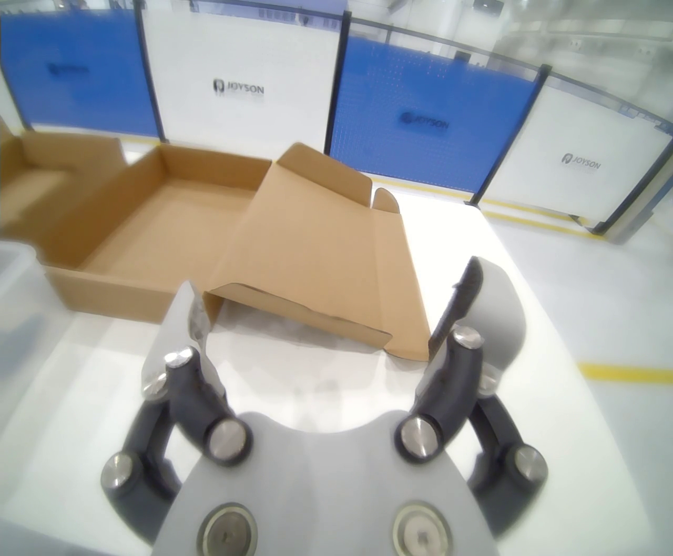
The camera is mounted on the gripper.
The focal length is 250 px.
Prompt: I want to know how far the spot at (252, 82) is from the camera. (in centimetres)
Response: 191.1 centimetres

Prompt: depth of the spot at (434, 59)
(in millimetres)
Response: 1719 millimetres

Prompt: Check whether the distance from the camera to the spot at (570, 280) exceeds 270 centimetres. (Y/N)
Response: N

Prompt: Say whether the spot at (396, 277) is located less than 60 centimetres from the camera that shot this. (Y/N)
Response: Y

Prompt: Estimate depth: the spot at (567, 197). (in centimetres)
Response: 238.4 centimetres

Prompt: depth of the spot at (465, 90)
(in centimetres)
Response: 184.0 centimetres

